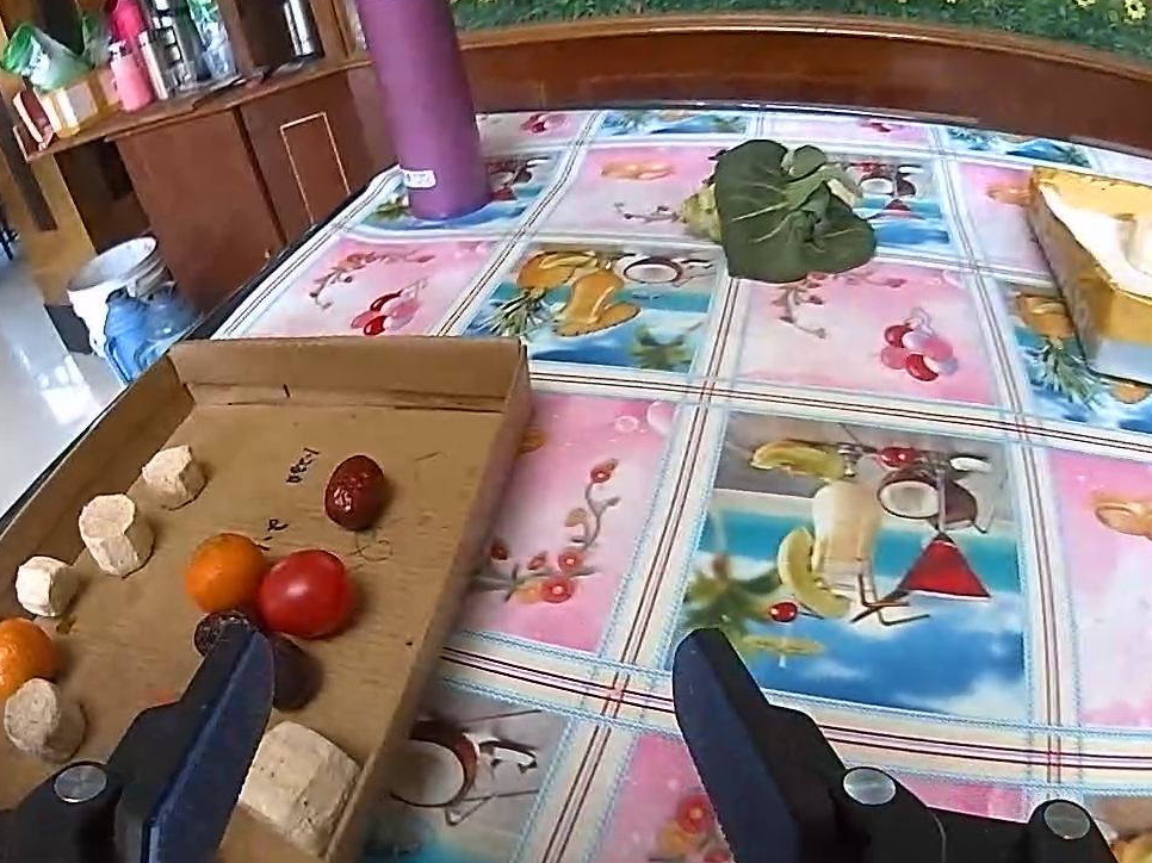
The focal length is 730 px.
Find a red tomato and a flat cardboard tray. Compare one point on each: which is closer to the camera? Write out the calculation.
Red tomato: pixel (305, 594), depth ≈ 23.6 cm
Flat cardboard tray: pixel (351, 367), depth ≈ 34.0 cm
Compare the depths: 23.6 < 34.0
Closer to the camera: red tomato
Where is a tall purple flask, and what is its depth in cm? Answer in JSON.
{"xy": [419, 69], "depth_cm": 44.9}
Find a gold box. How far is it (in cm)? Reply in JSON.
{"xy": [1078, 302], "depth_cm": 27.2}
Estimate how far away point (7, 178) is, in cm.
186.3
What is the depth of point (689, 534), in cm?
25.5
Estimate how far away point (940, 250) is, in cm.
36.4
